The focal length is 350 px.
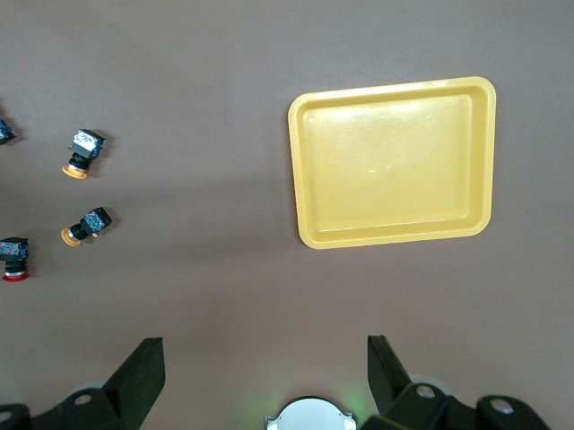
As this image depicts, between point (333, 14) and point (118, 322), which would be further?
point (118, 322)

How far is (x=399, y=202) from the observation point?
0.62 m

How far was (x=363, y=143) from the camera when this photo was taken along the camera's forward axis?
595 millimetres

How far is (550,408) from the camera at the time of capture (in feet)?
2.37

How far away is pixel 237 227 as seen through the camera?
636 millimetres

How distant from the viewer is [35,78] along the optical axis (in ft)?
1.89

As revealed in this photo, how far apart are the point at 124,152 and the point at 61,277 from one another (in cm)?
28.3

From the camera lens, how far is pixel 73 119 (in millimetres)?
593

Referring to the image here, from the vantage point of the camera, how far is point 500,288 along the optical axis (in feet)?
2.15

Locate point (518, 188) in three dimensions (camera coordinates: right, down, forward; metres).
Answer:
(0.406, -0.049, 0.608)

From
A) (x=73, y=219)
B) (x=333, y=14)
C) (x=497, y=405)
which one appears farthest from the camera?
(x=73, y=219)

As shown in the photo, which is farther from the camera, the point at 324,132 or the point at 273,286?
the point at 273,286

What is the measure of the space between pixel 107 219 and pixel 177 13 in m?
0.37

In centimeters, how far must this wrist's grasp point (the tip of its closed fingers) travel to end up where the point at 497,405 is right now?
9.7

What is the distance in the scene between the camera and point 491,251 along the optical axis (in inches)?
25.11

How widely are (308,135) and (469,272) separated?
0.40 m

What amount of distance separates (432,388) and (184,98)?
58.1 centimetres

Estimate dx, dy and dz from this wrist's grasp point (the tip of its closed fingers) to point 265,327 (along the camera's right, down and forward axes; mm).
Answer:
(-37, 160, 522)

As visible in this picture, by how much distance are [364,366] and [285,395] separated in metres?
0.18

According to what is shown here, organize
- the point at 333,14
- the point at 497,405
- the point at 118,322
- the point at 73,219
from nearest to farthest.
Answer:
the point at 497,405
the point at 333,14
the point at 73,219
the point at 118,322

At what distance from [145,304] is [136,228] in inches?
6.06

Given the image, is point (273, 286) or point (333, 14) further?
point (273, 286)

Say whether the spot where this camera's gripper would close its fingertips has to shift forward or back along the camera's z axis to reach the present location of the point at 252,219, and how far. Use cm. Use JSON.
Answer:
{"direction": "forward", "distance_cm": 46.7}

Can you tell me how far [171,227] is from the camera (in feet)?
2.10

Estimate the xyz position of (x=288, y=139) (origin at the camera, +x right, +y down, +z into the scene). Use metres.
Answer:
(-0.001, -0.132, 0.594)

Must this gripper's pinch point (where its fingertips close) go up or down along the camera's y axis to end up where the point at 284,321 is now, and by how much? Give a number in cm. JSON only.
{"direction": "down", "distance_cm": 14.6}

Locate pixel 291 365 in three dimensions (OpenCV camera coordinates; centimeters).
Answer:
(0.4, 30.6, 70.7)
